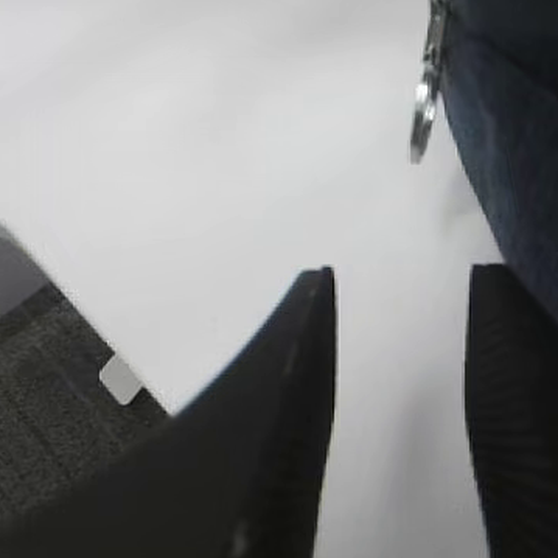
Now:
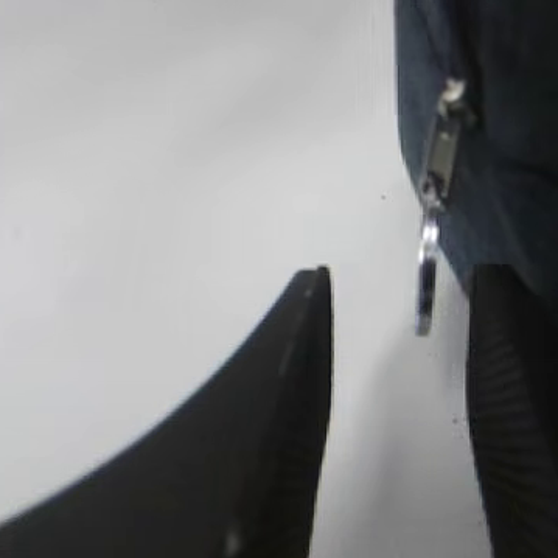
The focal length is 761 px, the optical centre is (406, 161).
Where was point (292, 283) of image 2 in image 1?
on the gripper
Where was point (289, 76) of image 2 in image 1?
[375, 8]
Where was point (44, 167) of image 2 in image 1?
[182, 49]
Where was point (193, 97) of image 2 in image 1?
[299, 13]
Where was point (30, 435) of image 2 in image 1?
[150, 227]
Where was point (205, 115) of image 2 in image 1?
[306, 28]
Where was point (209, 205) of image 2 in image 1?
[297, 94]
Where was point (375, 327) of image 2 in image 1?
[404, 196]
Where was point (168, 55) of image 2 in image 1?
out of view
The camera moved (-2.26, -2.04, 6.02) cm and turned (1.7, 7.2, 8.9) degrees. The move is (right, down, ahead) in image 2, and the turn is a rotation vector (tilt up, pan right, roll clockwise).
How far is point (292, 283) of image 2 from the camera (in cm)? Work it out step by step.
Same point in image 1: it moves with the camera, so can't triangulate
Estimated depth: about 11.0 cm
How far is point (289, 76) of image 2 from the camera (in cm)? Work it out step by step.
Same point in image 1: (375, 8)
Lens distortion: small
With the camera's turn undone = (375, 8) rotated by (-1.7, -7.2, -8.9) degrees = (257, 43)
Parallax in y = 43 - 76 = -33 px
Pixels from centre = 43 - 161 = -118 px
Depth = (focal length * move down - pixels from centre * move ahead) / parallax = (761 * (-2.04) - (-118) * 6.02) / (-33) = (-1552.44 - (-710.36)) / (-33) = -842.08 / (-33) = 25.5 cm
